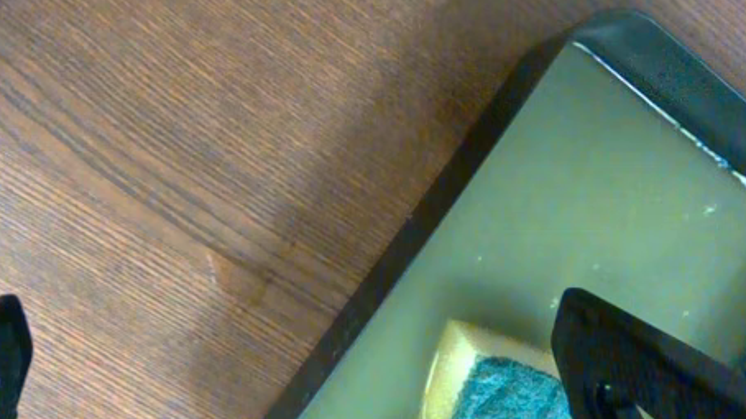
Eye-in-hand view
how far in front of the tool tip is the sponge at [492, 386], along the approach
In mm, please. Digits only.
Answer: 75
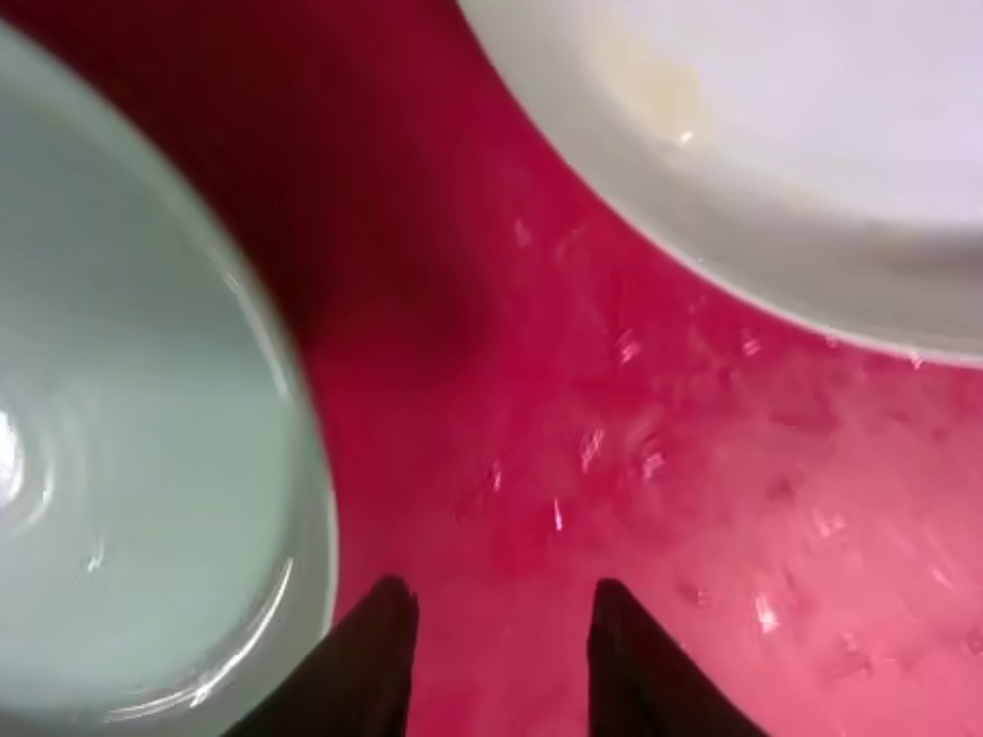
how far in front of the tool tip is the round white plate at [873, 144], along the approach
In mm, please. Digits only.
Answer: 40
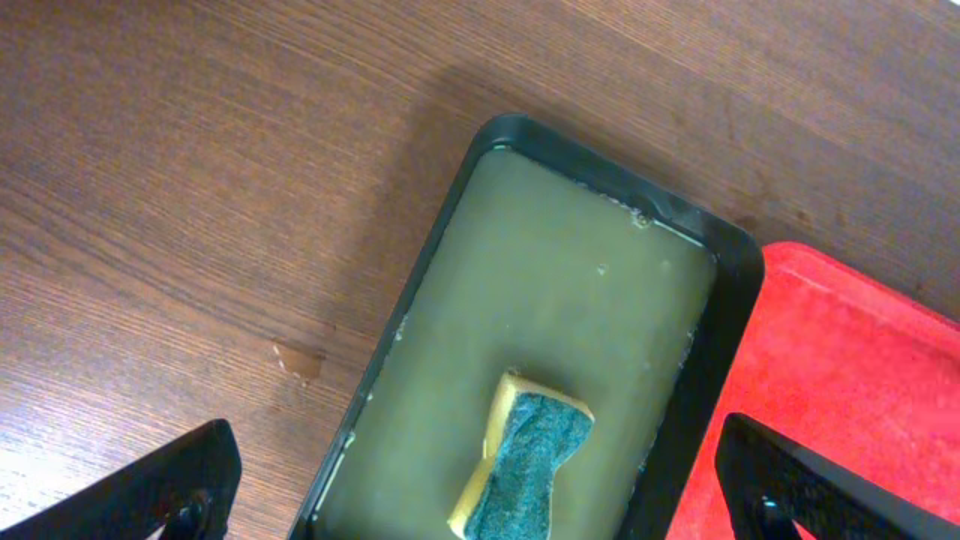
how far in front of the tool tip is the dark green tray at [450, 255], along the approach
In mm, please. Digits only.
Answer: 199
